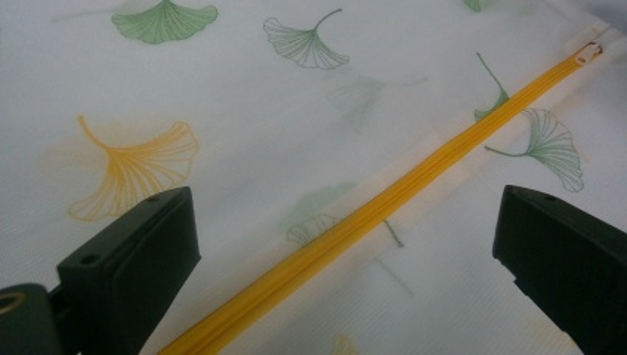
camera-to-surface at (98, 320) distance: 2.4 inches
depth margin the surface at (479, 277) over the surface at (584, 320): 3.7 inches
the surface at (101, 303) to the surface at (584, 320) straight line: 3.8 inches
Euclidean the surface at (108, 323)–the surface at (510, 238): 3.7 inches
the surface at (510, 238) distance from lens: 3.3 inches
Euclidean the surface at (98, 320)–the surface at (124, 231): 0.7 inches
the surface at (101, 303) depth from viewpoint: 2.3 inches
